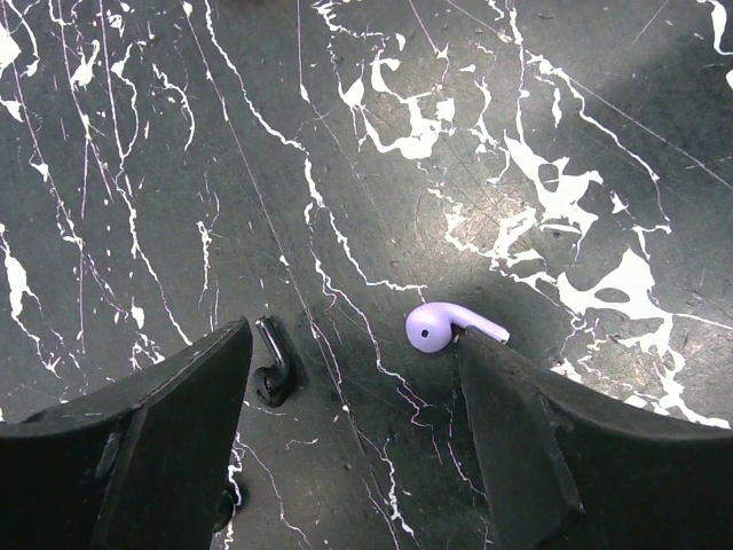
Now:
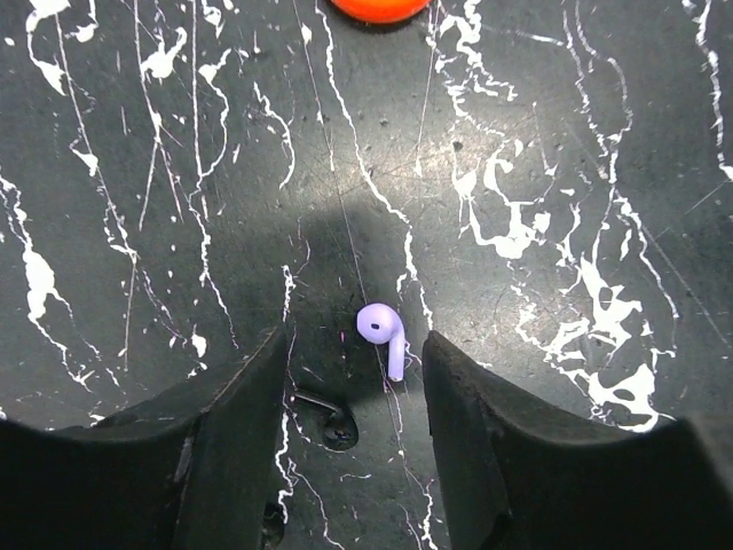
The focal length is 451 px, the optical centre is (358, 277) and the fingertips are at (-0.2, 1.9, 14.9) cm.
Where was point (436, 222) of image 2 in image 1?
[332, 142]
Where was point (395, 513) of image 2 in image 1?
[353, 486]
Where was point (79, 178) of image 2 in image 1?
[37, 185]
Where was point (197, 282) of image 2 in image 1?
[130, 255]
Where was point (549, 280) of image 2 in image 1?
[471, 172]
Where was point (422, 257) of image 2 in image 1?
[324, 181]
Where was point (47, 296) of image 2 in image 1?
[23, 293]
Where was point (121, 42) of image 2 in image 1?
[56, 67]
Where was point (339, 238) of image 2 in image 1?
[243, 183]
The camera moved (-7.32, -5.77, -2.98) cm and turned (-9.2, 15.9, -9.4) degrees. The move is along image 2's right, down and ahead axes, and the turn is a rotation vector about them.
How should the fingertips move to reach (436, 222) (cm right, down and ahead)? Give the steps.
Match in image 1: (332, 142)
Lens distortion: small
With the camera's turn undone = (332, 142) rotated by (9.2, -15.9, 9.4) degrees = (227, 35)
Shift in x = 227 − 436 = -209 px
Pixels from centre = 227 − 358 = -131 px
Depth = (focal length × move right − pixels from centre × move ahead) / shift = (451 × (-7.32) − (-131) × (-2.98)) / (-209) = (-3301.32 − 390.38) / (-209) = -3691.7 / (-209) = 17.7 cm
Right of the camera = (x − centre x) × depth / focal length = (436 − 358) × 17.7 / 451 = 3.1 cm
Down from the camera = (y − centre y) × depth / focal length = (222 − 277) × 17.7 / 451 = -2.2 cm
From the fingertips = (right, down, depth) − fingertips = (3.1, -2.2, 17.7) − (-0.2, 1.9, 14.9) = (3.3, -4.1, 2.8) cm
Between the fingers? no
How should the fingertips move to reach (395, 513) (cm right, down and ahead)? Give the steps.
Match in image 1: (353, 486)
Lens distortion: small
With the camera's turn undone = (353, 486) rotated by (9.2, -15.9, 9.4) degrees = (200, 398)
Shift in x = 200 − 395 = -195 px
Pixels from centre = 200 − 358 = -158 px
Depth = (focal length × move right − pixels from centre × move ahead) / shift = (451 × (-7.32) − (-158) × (-2.98)) / (-195) = (-3301.32 − 470.84) / (-195) = -3772.16 / (-195) = 19.3 cm
Right of the camera = (x − centre x) × depth / focal length = (395 − 358) × 19.3 / 451 = 1.6 cm
Down from the camera = (y − centre y) × depth / focal length = (513 − 277) × 19.3 / 451 = 10.1 cm
From the fingertips = (right, down, depth) − fingertips = (1.6, 10.1, 19.3) − (-0.2, 1.9, 14.9) = (1.8, 8.2, 4.4) cm
Between the fingers? no
